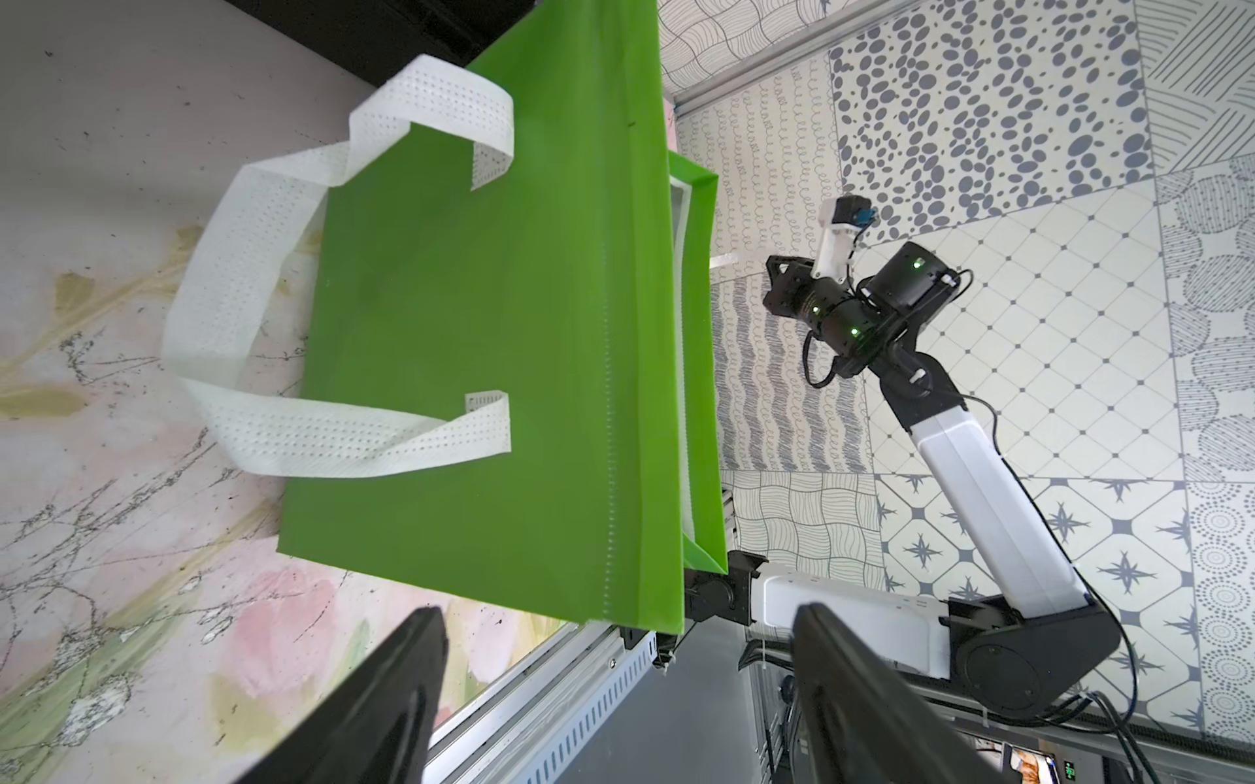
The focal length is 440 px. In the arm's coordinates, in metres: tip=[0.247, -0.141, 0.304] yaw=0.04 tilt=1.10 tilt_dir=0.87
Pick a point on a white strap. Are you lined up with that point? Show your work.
White strap: at (281, 436)
Spot straight below the gripper: (232, 547)
Gap right in the image ~ -0.034 m, ignoring height (the point only appears right of the landing spot because of the viewpoint)
Gap up in the image ~ 0.045 m
Image right, in the arm's axes = (cos(yaw), sin(yaw)) = (cos(0.04), sin(0.04)) = (0.999, 0.040)
Image up, in the arm's axes = (-sin(yaw), cos(yaw)) = (-0.040, 0.999)
Move = gap right * image right + gap up * image up = -0.034 * (0.999, 0.040) + 0.045 * (-0.040, 0.999) = (-0.036, 0.044) m
New position = tip + move = (0.247, -0.141) + (-0.036, 0.044) = (0.211, -0.097) m
Distance to move = sqrt((-0.036)**2 + 0.044**2) = 0.057 m
Lined up (within 0.02 m)? 0.057 >= 0.02, so no
